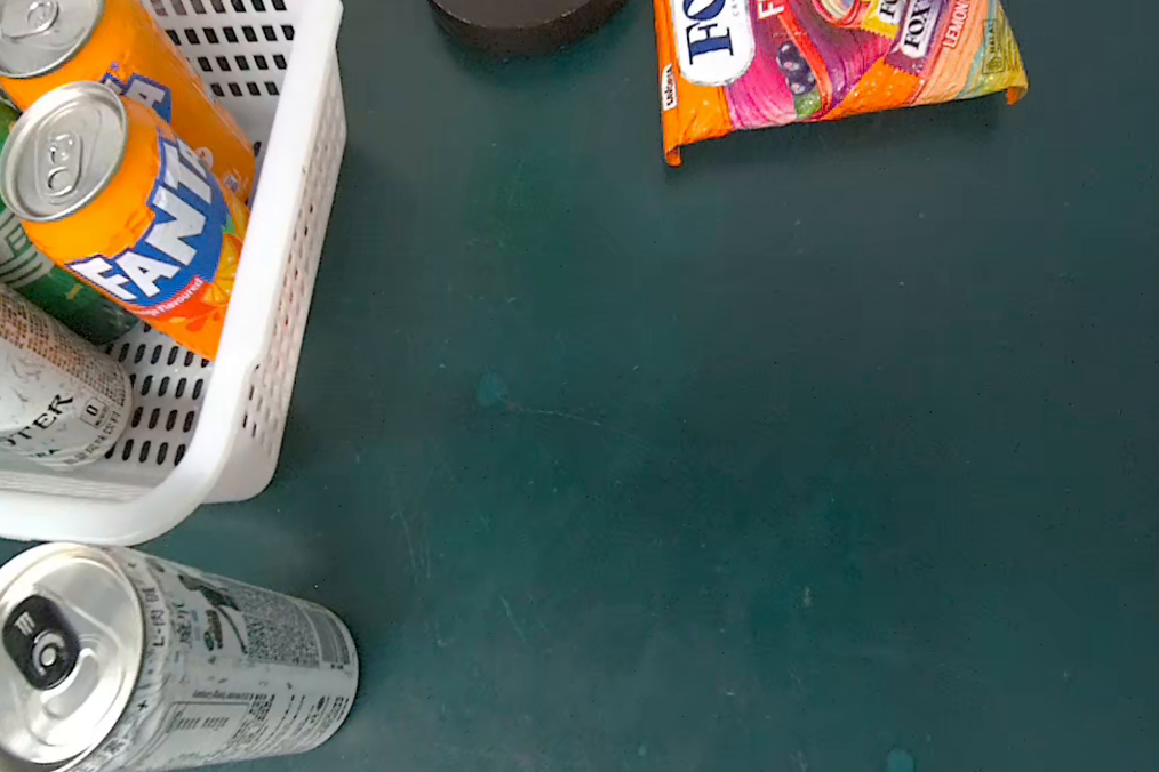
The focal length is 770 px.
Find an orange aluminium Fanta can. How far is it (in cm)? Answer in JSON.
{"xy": [120, 201], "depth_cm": 27.7}
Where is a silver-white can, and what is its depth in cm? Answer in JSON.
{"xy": [128, 662], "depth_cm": 19.2}
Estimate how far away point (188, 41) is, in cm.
38.3
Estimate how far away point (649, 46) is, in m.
0.396
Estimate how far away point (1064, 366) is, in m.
0.312
